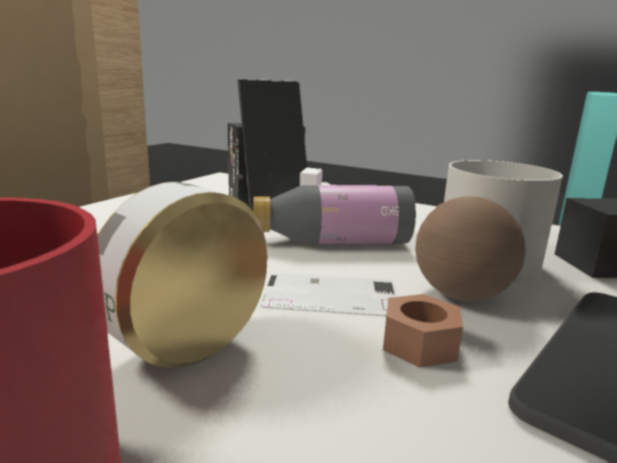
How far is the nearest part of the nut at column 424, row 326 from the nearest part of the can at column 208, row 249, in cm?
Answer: 6.5 centimeters
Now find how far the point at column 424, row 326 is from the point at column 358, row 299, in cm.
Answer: 7.4 centimeters
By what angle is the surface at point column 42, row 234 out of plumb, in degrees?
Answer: 0 degrees
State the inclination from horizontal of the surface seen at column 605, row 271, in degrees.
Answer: 90 degrees
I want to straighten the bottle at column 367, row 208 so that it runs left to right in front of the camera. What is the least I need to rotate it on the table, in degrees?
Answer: 7 degrees
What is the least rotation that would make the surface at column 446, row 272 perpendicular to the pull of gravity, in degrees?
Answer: 78 degrees
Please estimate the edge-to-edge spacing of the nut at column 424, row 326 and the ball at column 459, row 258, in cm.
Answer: 2.5 centimeters
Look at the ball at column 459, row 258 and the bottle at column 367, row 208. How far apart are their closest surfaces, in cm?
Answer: 5.0 centimeters
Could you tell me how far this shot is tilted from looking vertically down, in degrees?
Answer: 72 degrees
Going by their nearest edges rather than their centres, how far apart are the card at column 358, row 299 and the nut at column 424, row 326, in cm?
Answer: 1.2 centimeters
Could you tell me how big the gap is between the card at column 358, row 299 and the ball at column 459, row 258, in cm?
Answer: 2.2 centimeters
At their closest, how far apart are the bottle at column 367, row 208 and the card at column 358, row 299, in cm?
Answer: 4.9 centimeters
